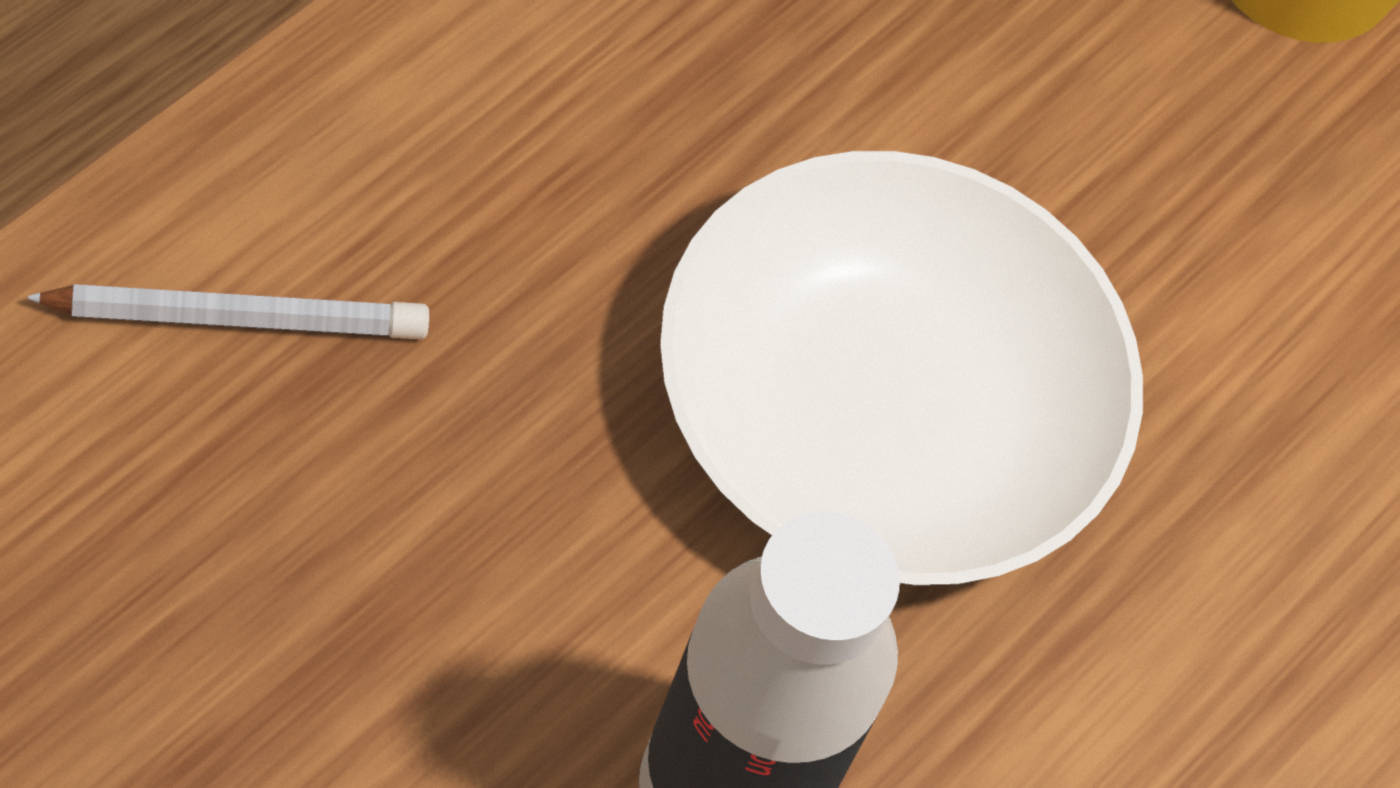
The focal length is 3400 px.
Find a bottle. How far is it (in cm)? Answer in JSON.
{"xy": [783, 664], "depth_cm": 73.0}
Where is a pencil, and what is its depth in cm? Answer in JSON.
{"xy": [239, 310], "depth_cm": 85.8}
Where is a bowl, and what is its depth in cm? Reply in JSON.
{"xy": [904, 361], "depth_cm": 88.8}
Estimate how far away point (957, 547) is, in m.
0.857
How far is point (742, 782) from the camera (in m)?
0.768
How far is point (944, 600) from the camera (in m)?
0.862
